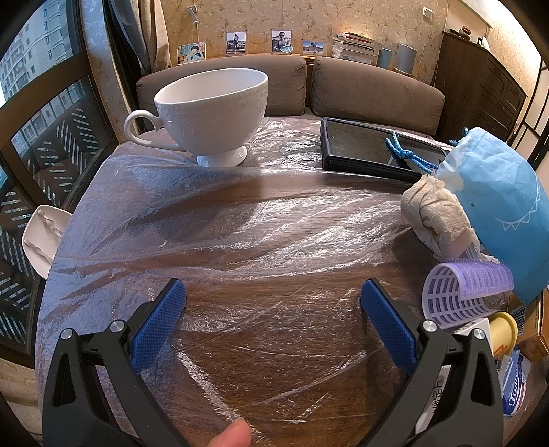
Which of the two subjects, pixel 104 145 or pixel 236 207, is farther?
pixel 104 145

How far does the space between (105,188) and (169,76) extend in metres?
1.044

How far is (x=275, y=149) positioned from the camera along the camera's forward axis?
181mm

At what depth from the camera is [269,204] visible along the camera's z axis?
14.4cm

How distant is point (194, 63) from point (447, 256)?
1216 millimetres

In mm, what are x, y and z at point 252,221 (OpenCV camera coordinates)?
(-14, -1, 136)

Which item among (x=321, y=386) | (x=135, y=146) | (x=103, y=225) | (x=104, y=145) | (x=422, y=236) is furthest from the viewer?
(x=104, y=145)

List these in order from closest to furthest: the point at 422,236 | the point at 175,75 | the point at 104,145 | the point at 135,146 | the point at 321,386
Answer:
the point at 321,386
the point at 422,236
the point at 135,146
the point at 175,75
the point at 104,145

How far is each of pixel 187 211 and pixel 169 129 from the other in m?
0.059

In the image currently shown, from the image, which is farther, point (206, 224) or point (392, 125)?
point (392, 125)

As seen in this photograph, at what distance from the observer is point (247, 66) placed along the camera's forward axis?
32.65 inches

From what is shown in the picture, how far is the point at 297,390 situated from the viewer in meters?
0.080

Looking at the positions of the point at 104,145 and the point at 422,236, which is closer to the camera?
the point at 422,236

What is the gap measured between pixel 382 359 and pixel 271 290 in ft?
0.246

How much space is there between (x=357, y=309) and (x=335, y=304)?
0.043ft

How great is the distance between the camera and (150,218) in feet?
0.449

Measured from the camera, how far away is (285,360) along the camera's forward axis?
0.089 meters

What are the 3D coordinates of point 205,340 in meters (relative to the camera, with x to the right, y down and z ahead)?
(-0.036, 0.060, 0.093)

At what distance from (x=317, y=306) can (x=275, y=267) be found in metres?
0.032

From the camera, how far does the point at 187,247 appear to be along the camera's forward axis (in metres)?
0.124

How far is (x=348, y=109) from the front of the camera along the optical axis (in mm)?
1013

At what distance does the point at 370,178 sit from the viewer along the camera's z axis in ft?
0.531

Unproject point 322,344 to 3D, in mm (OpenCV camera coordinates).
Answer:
(25, 62, 93)
